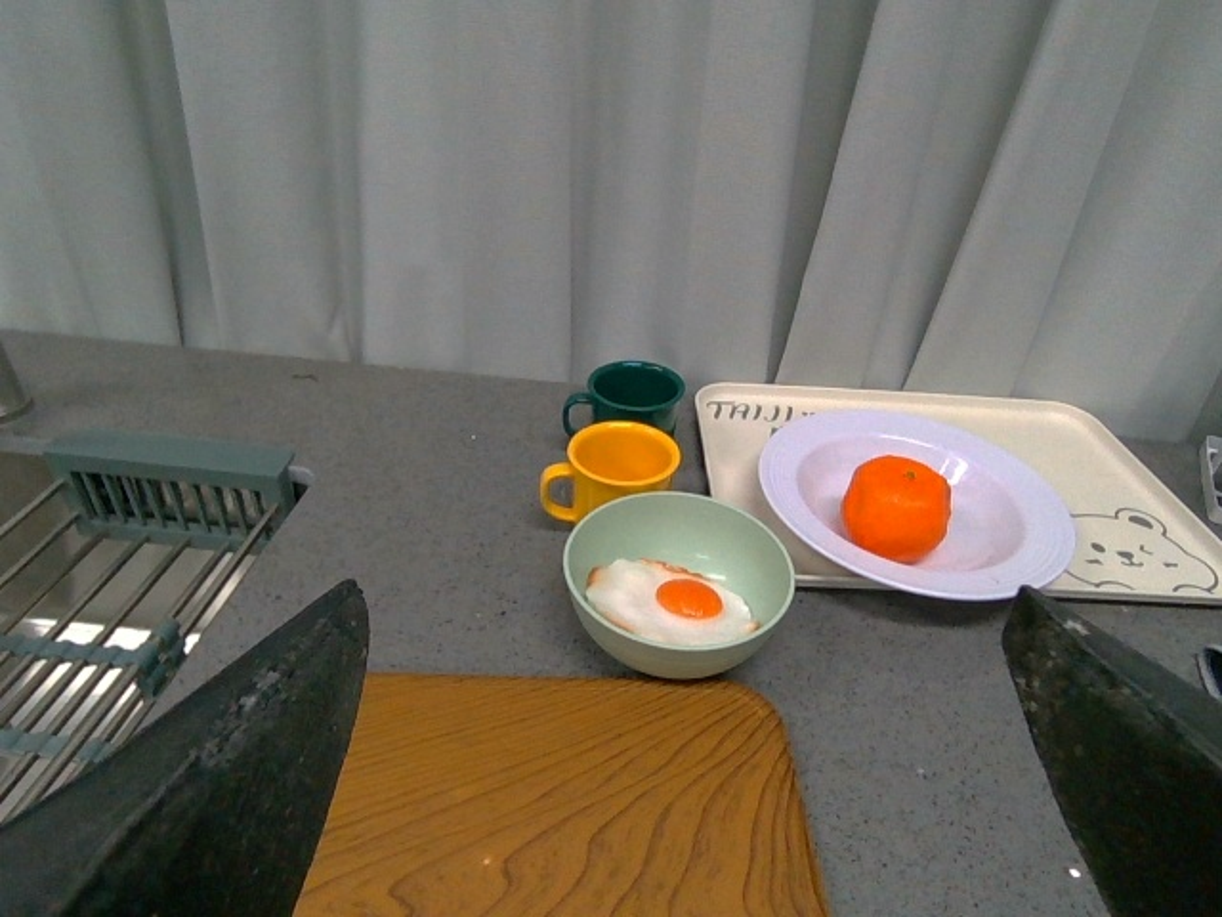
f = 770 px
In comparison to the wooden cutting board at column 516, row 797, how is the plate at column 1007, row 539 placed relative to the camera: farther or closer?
farther
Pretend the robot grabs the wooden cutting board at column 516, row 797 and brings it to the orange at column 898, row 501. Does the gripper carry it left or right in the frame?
right
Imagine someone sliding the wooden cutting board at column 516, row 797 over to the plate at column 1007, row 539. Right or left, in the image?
right
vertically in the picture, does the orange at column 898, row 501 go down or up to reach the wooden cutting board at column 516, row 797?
down
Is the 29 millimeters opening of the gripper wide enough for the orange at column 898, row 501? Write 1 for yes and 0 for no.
0
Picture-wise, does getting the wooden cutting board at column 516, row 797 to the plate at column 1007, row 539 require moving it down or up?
up
